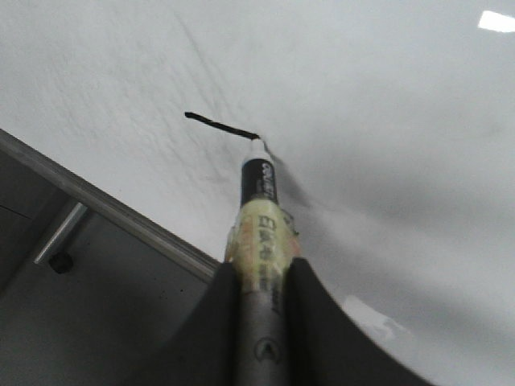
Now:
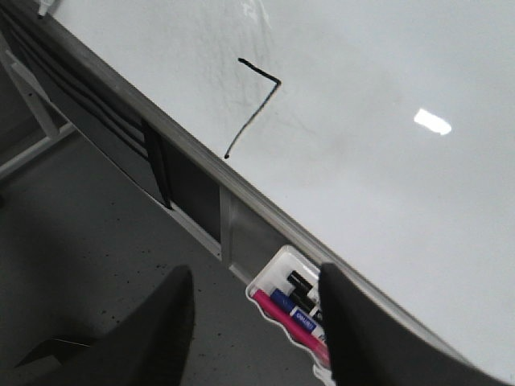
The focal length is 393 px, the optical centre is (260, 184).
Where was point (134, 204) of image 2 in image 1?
hidden
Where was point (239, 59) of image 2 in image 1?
[186, 113]
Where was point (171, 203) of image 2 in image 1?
hidden
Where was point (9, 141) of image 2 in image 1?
[58, 201]
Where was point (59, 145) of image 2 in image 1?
hidden
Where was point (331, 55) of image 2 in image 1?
[326, 72]
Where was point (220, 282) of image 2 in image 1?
hidden
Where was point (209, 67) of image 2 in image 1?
[153, 135]
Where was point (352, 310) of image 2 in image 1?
on the gripper
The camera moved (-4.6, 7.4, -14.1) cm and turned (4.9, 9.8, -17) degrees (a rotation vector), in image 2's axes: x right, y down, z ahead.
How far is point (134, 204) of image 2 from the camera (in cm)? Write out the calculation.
In image 1: hidden, so can't triangulate
Depth ≈ 124.3 cm
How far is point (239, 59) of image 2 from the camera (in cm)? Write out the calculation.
In image 1: (186, 113)
Lens distortion: small
Corrected for the turn = (186, 113) rotated by (-4.9, -9.8, 17) degrees = (136, 115)
Shift in x = 136 − 239 = -103 px
Pixels from centre = 136 − 260 = -124 px
Depth = (focal length × move right − pixels from centre × move ahead) / shift = (393 × (-4.6) − (-124) × (-14.1)) / (-103) = (-1807.8 − 1748.4) / (-103) = -3556.2 / (-103) = 34.5 cm
